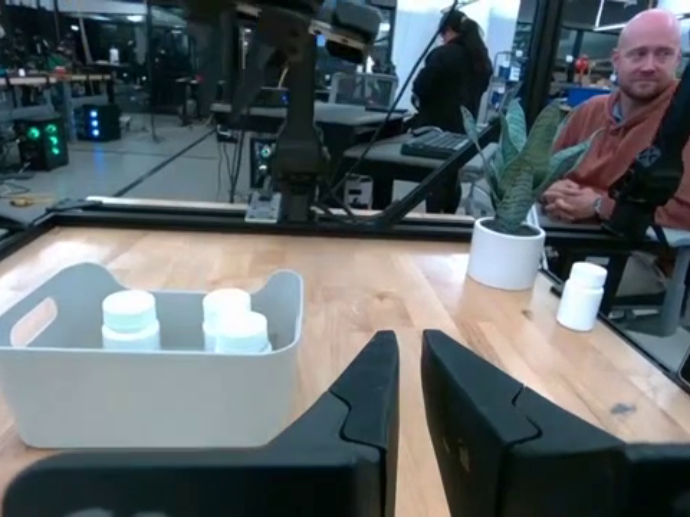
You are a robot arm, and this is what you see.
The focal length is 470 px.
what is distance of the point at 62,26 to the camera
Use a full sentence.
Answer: In this image, the depth of the point at 62,26 is roughly 3857 millimetres.
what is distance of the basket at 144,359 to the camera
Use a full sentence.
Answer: In this image, the depth of the basket at 144,359 is roughly 283 millimetres.
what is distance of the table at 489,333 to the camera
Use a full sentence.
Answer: In this image, the depth of the table at 489,333 is roughly 499 millimetres.
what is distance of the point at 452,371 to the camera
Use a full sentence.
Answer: In this image, the depth of the point at 452,371 is roughly 81 millimetres.
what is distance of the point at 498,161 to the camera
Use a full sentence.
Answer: In this image, the depth of the point at 498,161 is roughly 614 millimetres.
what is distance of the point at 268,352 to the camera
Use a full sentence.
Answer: In this image, the depth of the point at 268,352 is roughly 294 millimetres.
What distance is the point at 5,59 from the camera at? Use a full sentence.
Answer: From where the picture was taken, the point at 5,59 is about 3582 millimetres away.
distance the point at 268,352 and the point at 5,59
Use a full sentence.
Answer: A string stretched from the point at 268,352 to the point at 5,59 would measure 4415 millimetres.
